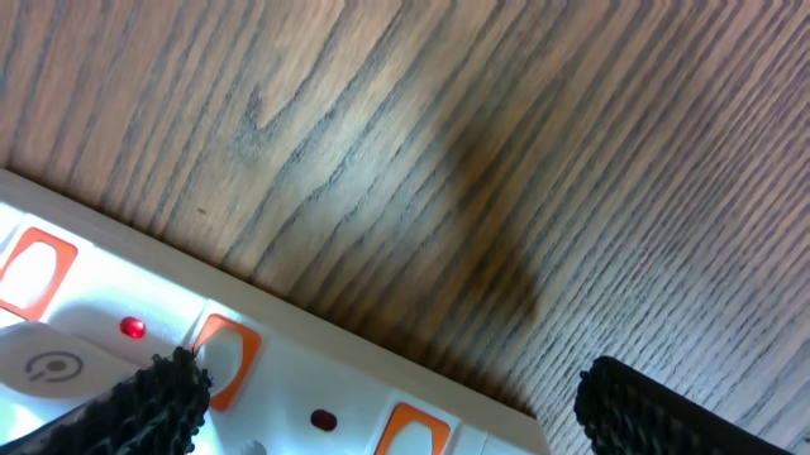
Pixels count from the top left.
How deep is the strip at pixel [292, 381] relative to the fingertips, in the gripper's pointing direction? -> 0.007 m.
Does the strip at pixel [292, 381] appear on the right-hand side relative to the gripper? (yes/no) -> No.
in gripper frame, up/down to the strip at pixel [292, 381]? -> Down by 0.009 m.
